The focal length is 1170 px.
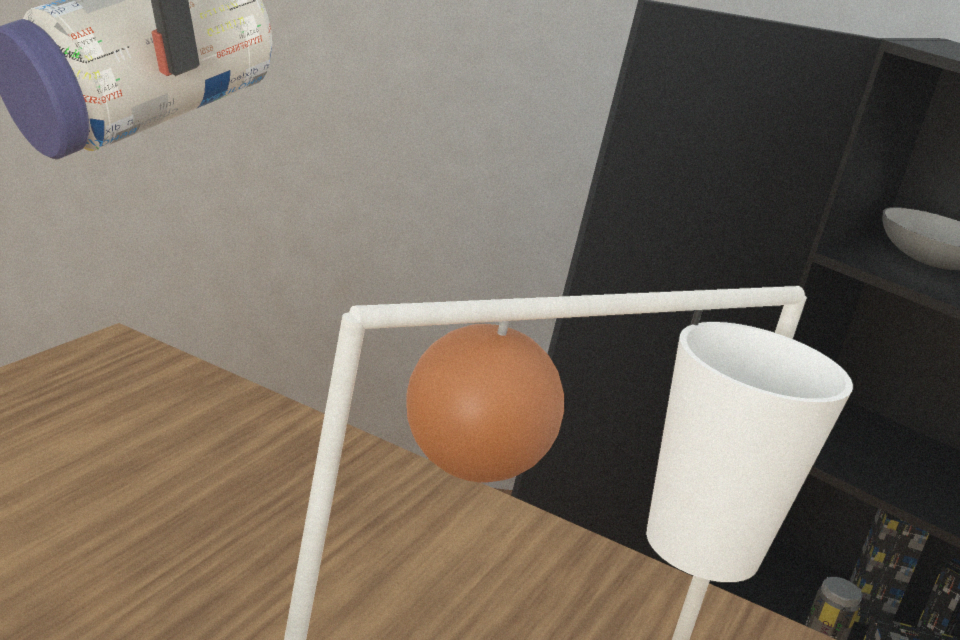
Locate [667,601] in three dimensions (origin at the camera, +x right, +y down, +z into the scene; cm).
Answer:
(14.3, 21.4, 89.0)

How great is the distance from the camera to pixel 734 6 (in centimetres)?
243.2

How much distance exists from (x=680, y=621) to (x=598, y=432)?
1071 mm

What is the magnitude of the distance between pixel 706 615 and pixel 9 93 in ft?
2.00

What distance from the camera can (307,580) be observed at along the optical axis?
1.551 feet

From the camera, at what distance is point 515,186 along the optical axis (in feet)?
8.30

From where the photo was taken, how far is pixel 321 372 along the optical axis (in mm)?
2652

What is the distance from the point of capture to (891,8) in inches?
97.47

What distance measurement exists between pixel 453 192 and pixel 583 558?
5.479ft

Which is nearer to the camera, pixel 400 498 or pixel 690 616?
pixel 690 616

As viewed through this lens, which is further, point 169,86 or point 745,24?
point 745,24

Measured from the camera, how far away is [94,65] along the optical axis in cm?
53.2

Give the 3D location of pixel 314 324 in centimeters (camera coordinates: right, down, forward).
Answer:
(-36.8, 1.0, 260.2)

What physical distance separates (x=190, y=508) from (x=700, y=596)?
40.9cm

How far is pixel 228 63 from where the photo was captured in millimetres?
579

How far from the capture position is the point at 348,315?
1.425 feet

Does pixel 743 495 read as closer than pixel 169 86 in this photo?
Yes
